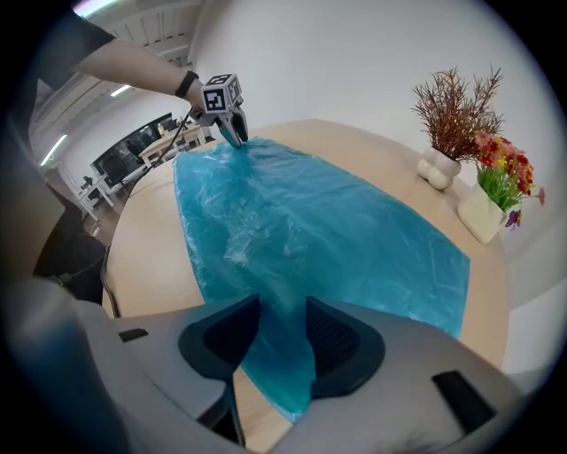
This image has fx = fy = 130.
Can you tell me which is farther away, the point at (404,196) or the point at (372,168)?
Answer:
the point at (372,168)
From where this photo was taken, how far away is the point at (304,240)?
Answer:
approximately 0.144 metres
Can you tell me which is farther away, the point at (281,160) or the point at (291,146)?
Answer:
the point at (291,146)
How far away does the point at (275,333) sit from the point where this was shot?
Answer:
approximately 0.090 metres
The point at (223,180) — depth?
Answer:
approximately 0.234 metres
